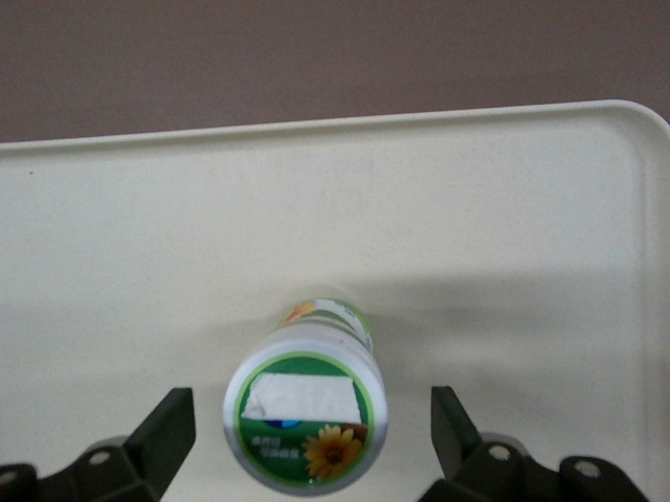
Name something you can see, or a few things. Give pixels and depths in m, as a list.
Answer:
- green gum (305, 418): 0.127 m

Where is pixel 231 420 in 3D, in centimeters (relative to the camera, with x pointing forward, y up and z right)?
(12.8, -5.4, -3.4)

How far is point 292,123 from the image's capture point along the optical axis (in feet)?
0.66

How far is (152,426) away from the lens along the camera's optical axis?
4.36 inches

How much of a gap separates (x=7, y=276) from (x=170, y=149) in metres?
0.12

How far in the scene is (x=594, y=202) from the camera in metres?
0.21

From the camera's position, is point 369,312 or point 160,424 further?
point 369,312

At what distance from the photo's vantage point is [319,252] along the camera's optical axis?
0.700 feet

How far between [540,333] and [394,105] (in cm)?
14.2

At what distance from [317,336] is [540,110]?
16.0 cm

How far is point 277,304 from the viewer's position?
0.707 ft

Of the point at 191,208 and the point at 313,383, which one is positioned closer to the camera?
the point at 313,383

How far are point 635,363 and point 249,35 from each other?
266mm

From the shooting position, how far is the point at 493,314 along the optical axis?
0.21 m

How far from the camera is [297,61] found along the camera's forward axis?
0.21 metres

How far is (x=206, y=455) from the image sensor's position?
8.73 inches

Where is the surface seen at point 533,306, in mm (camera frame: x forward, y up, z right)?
(211, -29, 101)
